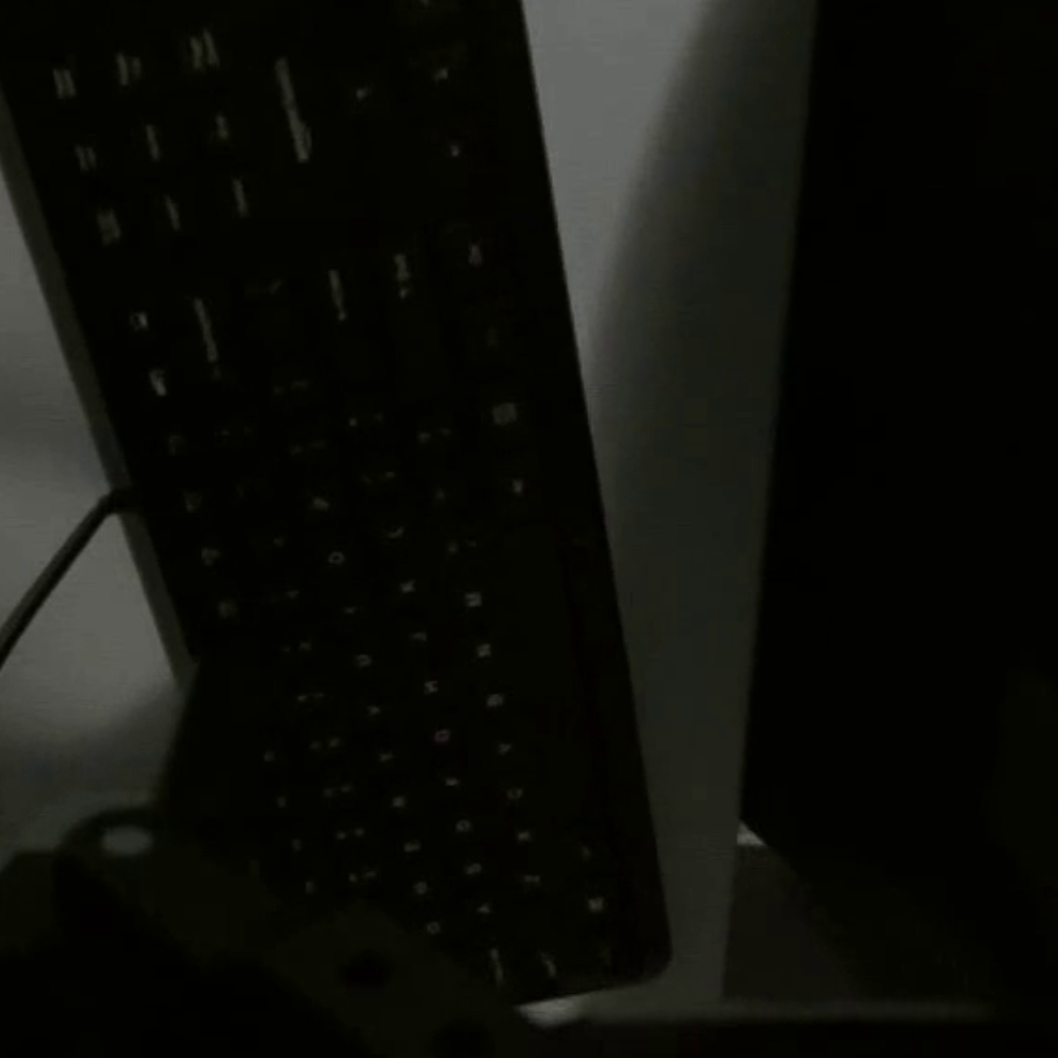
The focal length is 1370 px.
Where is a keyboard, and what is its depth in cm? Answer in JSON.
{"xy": [252, 69], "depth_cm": 35.5}
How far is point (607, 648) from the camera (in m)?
0.439
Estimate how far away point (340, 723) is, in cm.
45.0
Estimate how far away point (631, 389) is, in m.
0.407
